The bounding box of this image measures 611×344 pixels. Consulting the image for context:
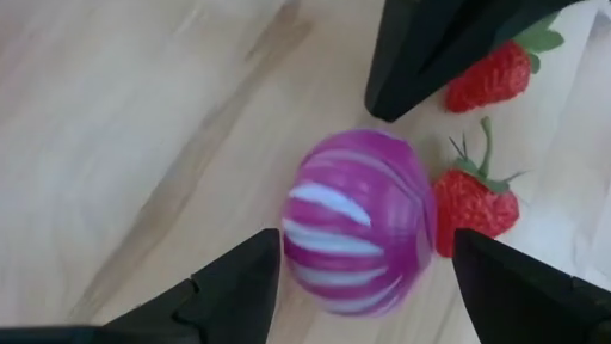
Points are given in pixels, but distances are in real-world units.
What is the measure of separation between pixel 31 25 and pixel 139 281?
8.1 centimetres

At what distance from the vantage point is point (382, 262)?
96mm

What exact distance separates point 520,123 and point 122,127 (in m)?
0.169

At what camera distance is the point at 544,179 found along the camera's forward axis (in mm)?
179

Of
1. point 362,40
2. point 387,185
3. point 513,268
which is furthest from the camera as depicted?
point 362,40

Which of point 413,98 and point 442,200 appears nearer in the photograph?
point 413,98

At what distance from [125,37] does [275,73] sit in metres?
0.048

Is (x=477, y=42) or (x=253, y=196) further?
(x=253, y=196)

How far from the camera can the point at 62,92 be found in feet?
0.390

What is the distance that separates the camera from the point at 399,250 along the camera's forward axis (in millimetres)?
97

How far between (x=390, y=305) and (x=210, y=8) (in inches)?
4.45

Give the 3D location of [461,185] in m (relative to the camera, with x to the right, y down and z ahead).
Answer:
(0.056, 0.005, 0.134)

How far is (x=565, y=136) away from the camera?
0.188m

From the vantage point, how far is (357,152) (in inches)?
4.08

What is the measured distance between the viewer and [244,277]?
0.077 m

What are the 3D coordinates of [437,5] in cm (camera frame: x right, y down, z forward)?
(3.5, -4.4, 10.0)

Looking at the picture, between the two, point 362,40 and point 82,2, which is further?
point 362,40

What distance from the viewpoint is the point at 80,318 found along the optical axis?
0.112m

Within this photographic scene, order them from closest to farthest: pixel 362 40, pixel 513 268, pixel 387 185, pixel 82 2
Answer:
pixel 513 268
pixel 387 185
pixel 82 2
pixel 362 40

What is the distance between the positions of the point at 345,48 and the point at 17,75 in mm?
106

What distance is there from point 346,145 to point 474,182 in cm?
5.6

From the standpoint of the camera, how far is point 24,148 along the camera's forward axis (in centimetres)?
11.4

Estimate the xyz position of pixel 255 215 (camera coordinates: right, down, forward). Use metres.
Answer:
(-0.016, 0.015, 0.132)
